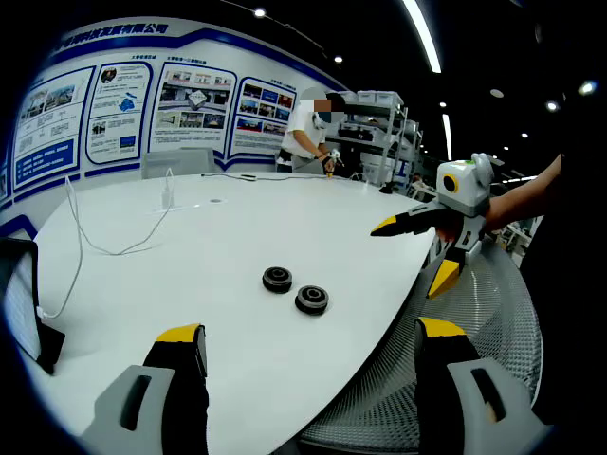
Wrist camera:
Prompt: Check which of the spot at <175, 209> and the spot at <285, 382> is farther from the camera.
Response: spot at <175, 209>

Prompt: Check which of the spot at <334, 143> and the spot at <290, 264> is farther from the camera.
Response: spot at <334, 143>

Prompt: Check which of the spot at <409, 202> and the spot at <240, 335> is farther from the camera.
Response: spot at <409, 202>

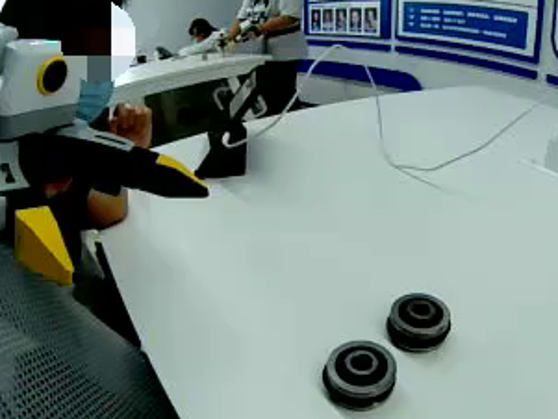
Prompt: Check which of the spot at <380, 369> and the spot at <425, 65> is farther from the camera.
Response: spot at <425, 65>

Prompt: Check which of the spot at <521, 88> and the spot at <469, 282> is farther from the camera.
Response: spot at <521, 88>

Prompt: Check which of the spot at <167, 84> and the spot at <355, 297> is farther from the camera.
Response: spot at <167, 84>

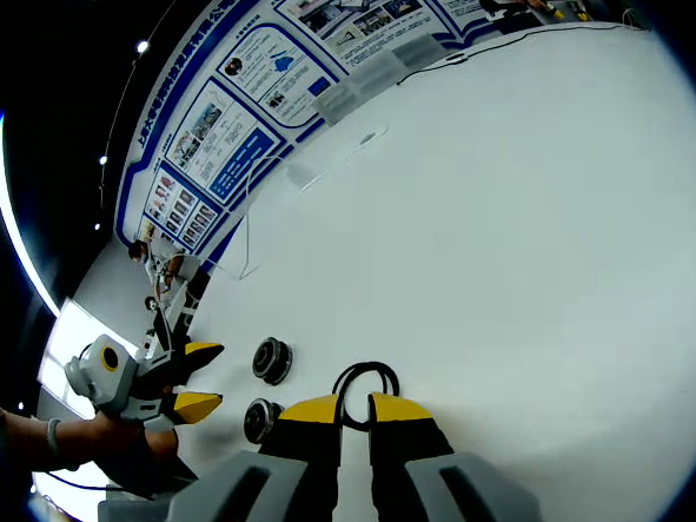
Prompt: Check which of the spot at <470, 191> and the spot at <185, 286> is farther from the camera.
Response: spot at <185, 286>

Prompt: Check which of the spot at <502, 288> and the spot at <535, 322> is farther from the camera.
Response: spot at <502, 288>

Prompt: Check which of the spot at <363, 140> and the spot at <184, 316> is farther from the camera.
Response: spot at <184, 316>

